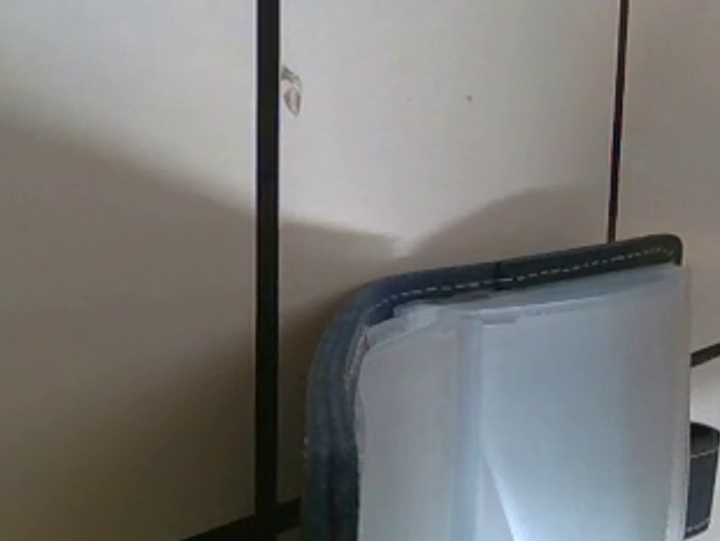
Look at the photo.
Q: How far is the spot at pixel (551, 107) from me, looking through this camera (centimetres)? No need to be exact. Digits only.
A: 17
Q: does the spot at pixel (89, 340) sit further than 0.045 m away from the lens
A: Yes.
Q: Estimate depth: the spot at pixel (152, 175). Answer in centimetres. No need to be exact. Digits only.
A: 10
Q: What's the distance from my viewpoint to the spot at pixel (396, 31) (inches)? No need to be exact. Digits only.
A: 5
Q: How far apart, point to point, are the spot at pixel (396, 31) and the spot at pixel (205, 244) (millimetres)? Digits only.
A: 46
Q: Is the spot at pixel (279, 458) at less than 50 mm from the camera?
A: No.
